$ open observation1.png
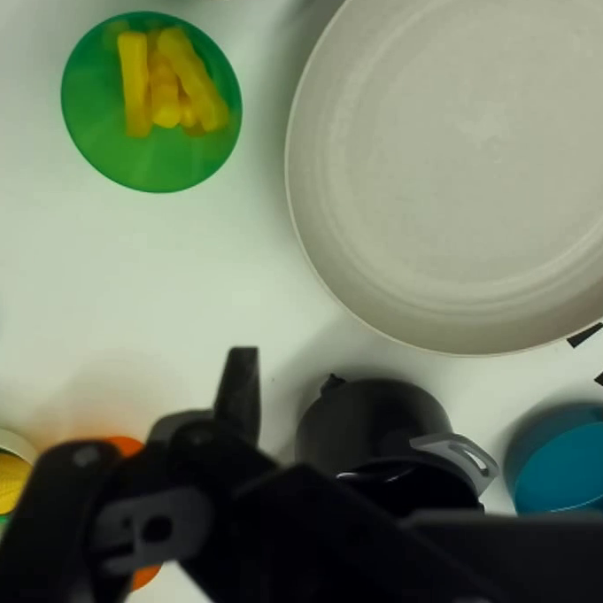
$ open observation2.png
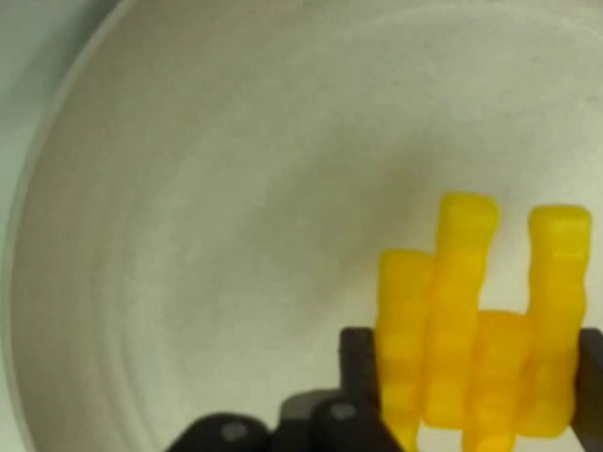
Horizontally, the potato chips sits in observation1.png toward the left.
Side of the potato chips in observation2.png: right.
